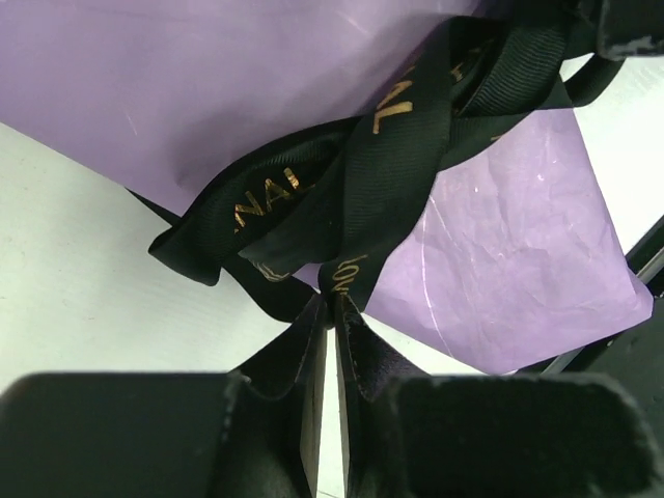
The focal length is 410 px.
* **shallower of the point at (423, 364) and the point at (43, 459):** the point at (43, 459)
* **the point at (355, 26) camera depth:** 0.156 m
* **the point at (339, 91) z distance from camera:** 0.166 m
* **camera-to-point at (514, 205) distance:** 0.191 m
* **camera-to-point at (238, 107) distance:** 0.164 m
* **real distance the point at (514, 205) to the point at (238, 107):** 0.132 m
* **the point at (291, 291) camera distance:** 0.182 m
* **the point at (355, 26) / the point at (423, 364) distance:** 0.175 m
